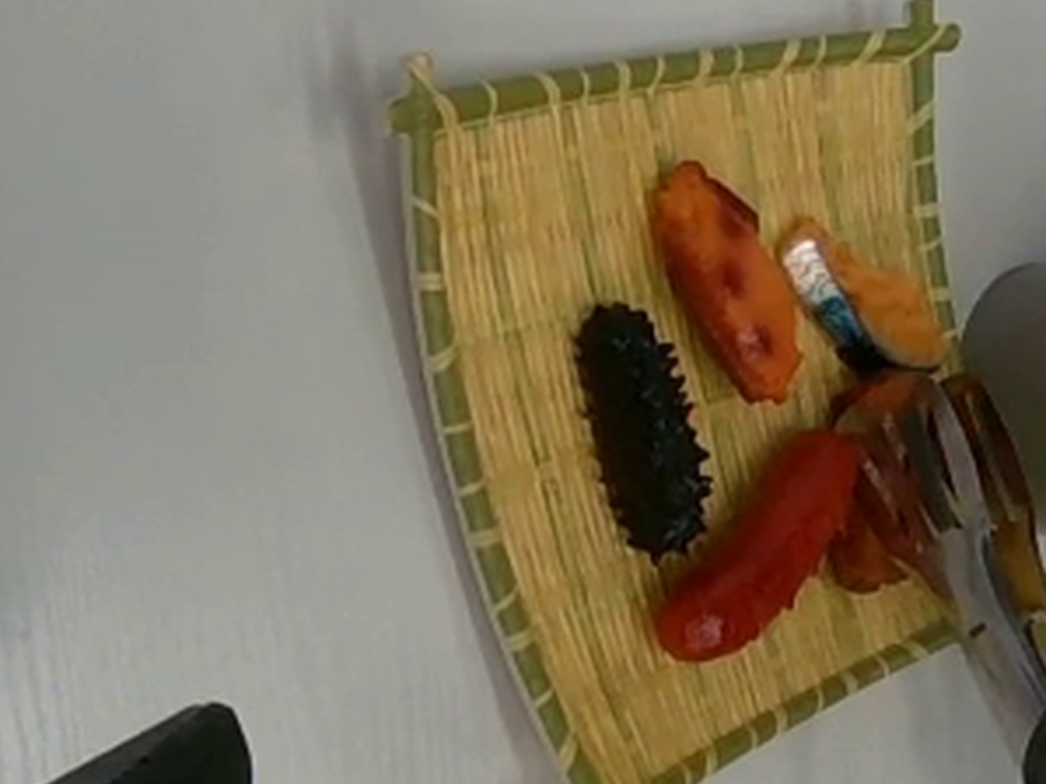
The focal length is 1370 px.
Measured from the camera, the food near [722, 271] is 400 mm away.
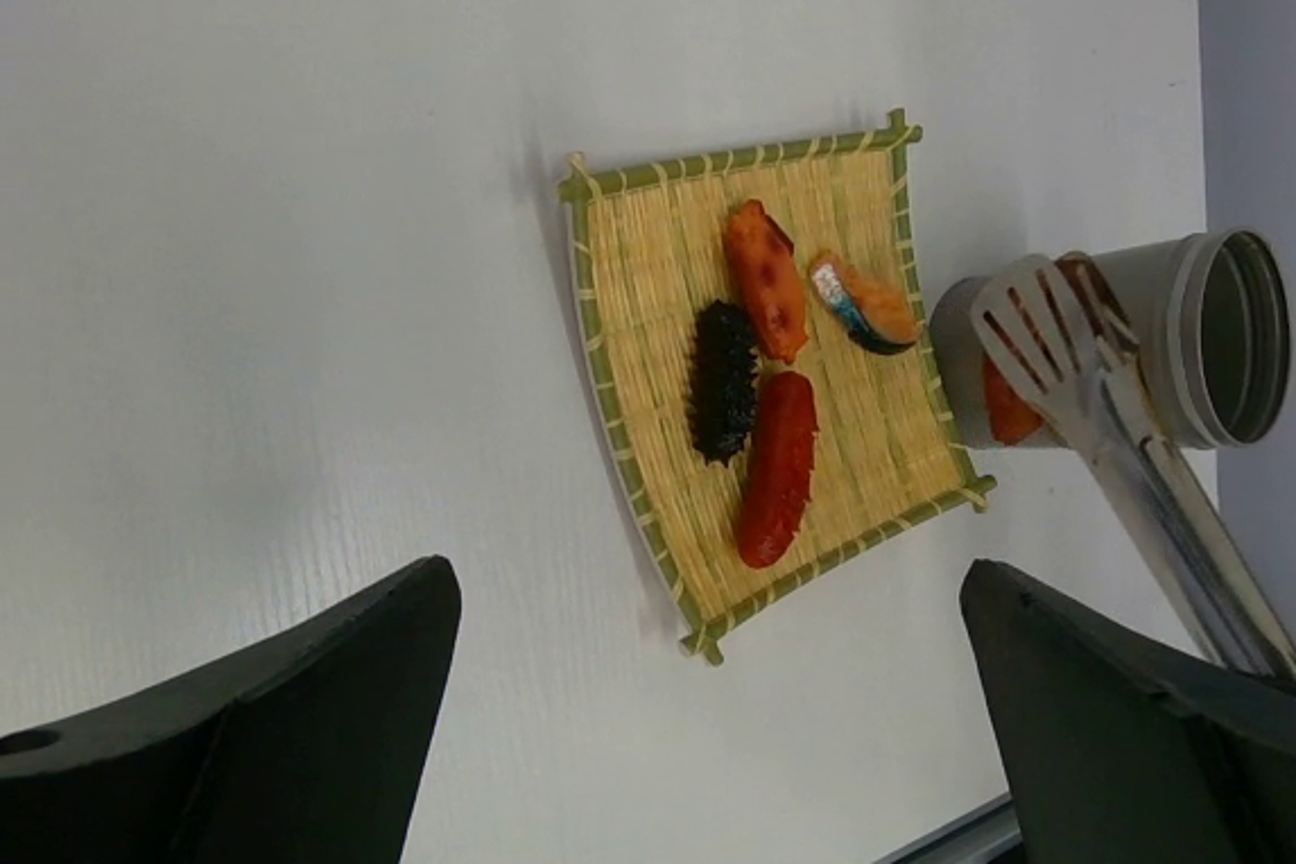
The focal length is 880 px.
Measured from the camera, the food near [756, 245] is 407 mm away.
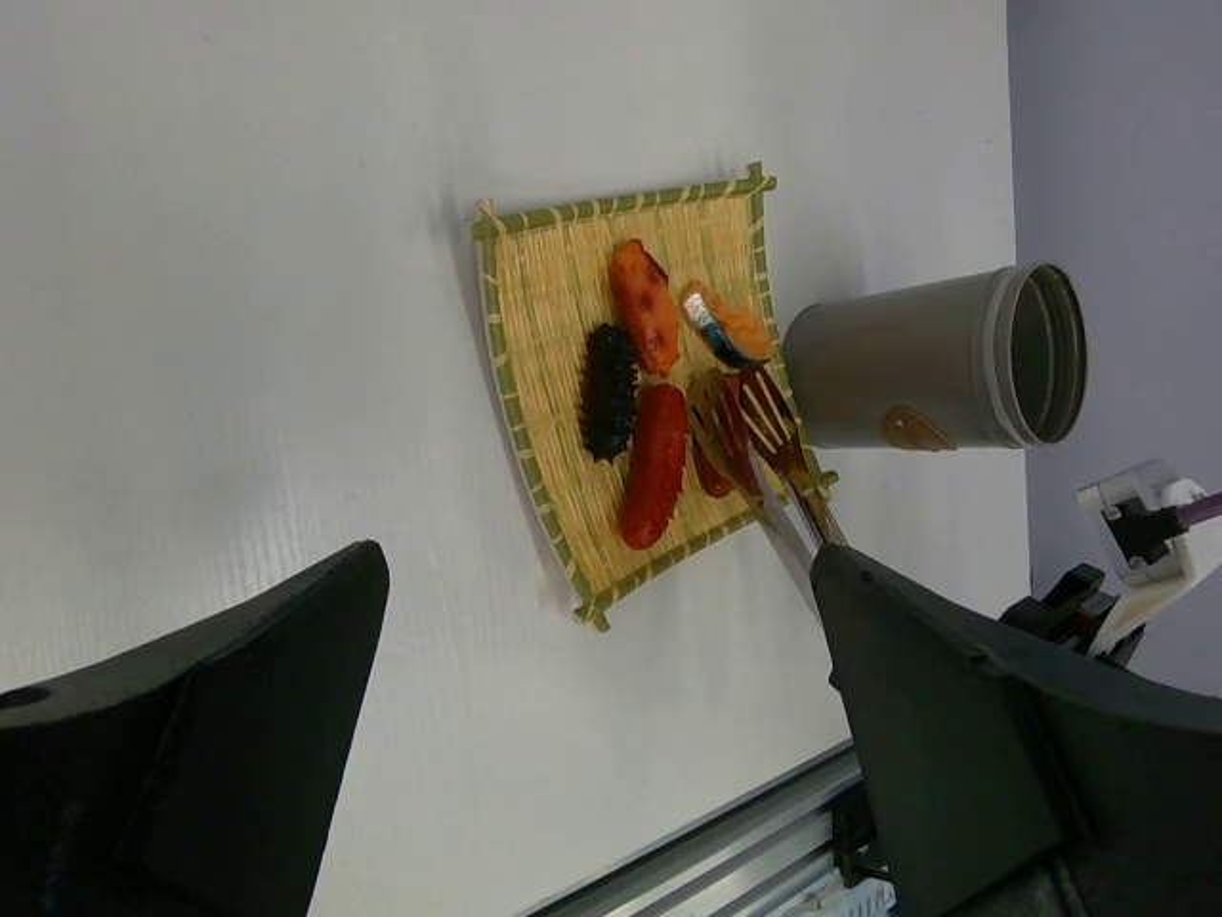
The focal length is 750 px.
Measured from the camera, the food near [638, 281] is 408 mm away.
